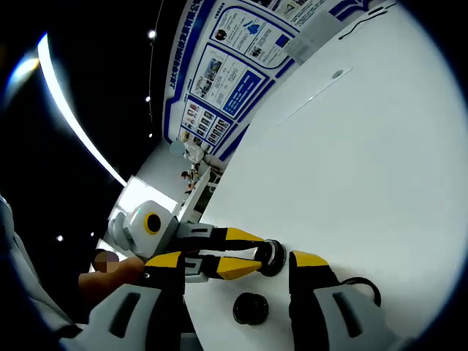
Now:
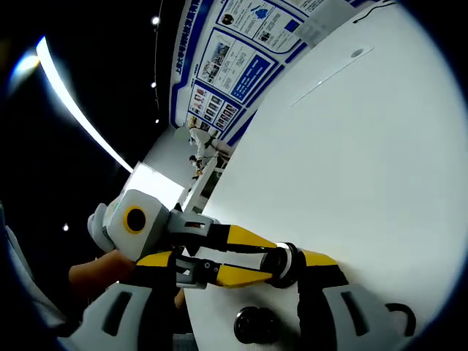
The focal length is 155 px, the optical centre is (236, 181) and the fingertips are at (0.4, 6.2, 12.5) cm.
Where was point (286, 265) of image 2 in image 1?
[271, 254]
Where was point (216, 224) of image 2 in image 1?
[216, 228]
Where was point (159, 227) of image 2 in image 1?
[170, 231]
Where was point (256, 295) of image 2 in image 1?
[250, 283]
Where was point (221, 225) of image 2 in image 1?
[221, 228]
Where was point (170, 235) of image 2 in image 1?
[178, 239]
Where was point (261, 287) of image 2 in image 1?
[254, 276]
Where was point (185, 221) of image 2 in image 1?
[191, 228]
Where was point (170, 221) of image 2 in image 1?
[179, 228]
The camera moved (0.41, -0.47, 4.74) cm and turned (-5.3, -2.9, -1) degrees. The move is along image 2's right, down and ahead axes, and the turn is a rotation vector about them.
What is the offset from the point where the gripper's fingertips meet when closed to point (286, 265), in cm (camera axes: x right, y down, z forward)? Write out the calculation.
In image 1: (271, 254)
Lens distortion: too large to triangulate
Depth: about 10.9 cm
Right of the camera: about 4.0 cm
Down from the camera: about 6.9 cm
From the fingertips = (right, down, depth) - fingertips = (4.0, 6.9, 10.9) - (0.4, 6.2, 12.5) = (3.6, 0.7, -1.6) cm
Between the fingers? maybe
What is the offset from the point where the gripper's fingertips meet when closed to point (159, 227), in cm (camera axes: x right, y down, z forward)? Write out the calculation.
In image 1: (170, 231)
Lens distortion: too large to triangulate
Depth: about 13.9 cm
Right of the camera: about -8.0 cm
Down from the camera: about 4.7 cm
From the fingertips = (right, down, depth) - fingertips = (-8.0, 4.7, 13.9) - (0.4, 6.2, 12.5) = (-8.4, -1.5, 1.4) cm
Between the fingers? no
